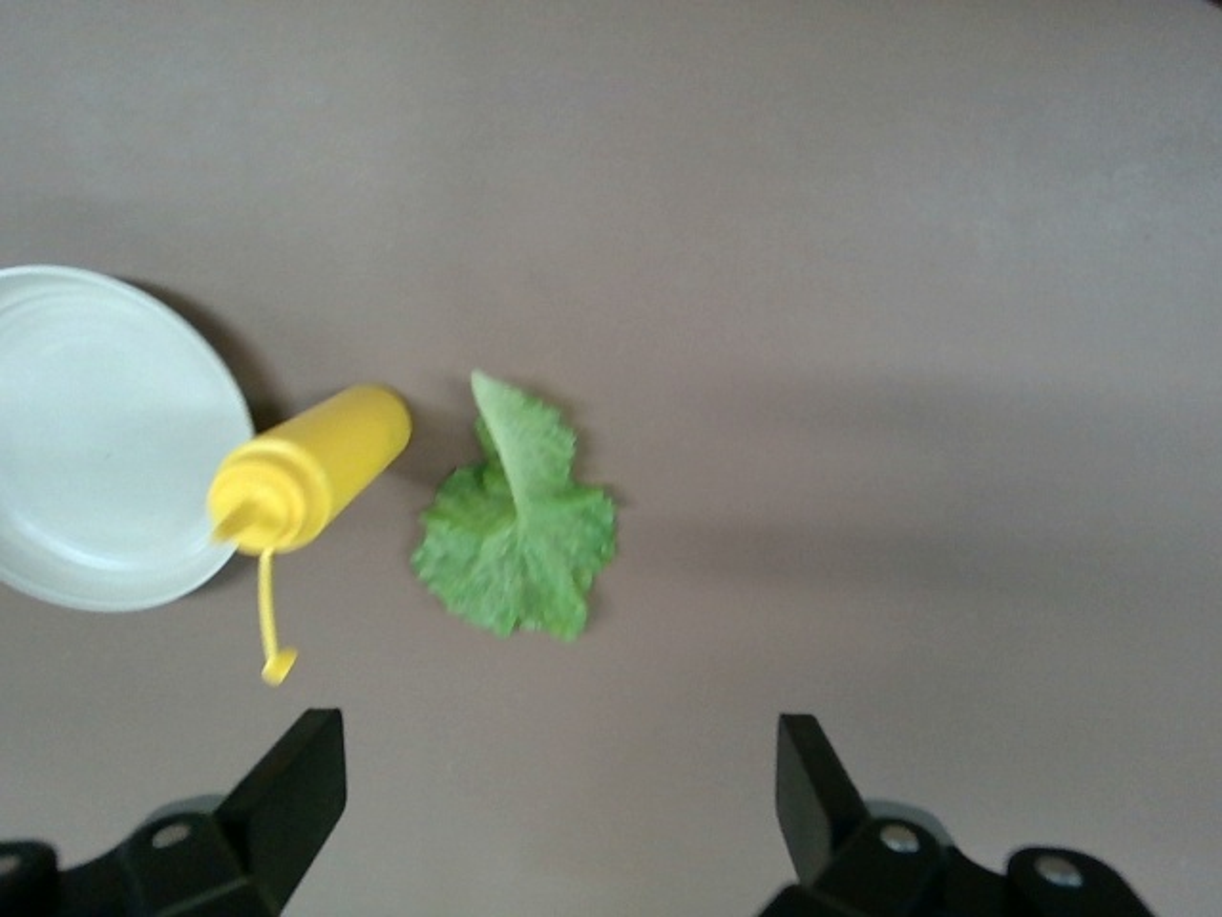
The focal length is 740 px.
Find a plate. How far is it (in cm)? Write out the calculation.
Pixel: (125, 411)
Opposite edges: (126, 285), (126, 610)
Size in the image = 610 - 285 = 325 px
Real size ≈ 19.2 cm
Depth = focal length × real size / size in the image = 740 × 19.2 / 325 = 43.7 cm
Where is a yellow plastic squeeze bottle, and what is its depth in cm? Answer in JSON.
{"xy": [287, 482], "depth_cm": 28.6}
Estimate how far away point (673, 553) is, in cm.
45.5
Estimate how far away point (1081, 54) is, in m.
0.376
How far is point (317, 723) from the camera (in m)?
0.140
